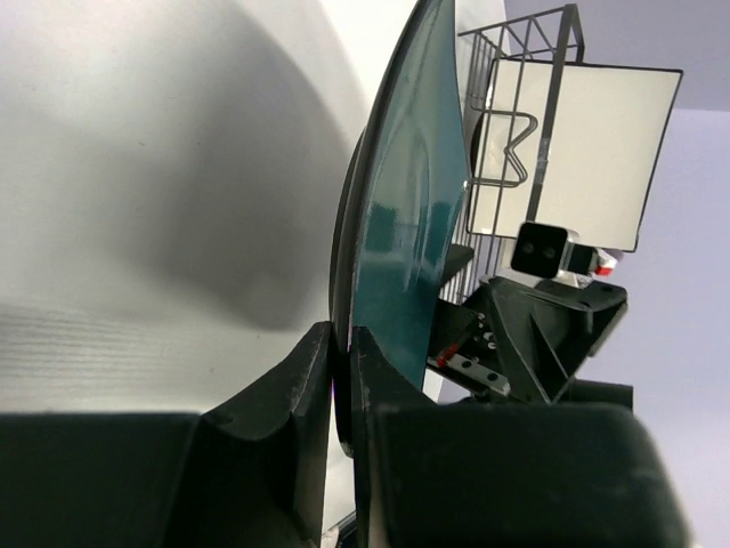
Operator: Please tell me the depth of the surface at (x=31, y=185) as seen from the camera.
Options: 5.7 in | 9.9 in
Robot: 5.7 in
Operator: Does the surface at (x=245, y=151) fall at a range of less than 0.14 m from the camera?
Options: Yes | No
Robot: No
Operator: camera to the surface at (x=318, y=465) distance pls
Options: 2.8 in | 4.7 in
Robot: 4.7 in
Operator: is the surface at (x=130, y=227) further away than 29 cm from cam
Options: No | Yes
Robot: No
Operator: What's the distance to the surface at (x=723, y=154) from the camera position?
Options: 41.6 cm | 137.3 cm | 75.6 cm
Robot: 75.6 cm
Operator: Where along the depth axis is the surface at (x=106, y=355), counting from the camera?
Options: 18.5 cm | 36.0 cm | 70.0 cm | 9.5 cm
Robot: 18.5 cm
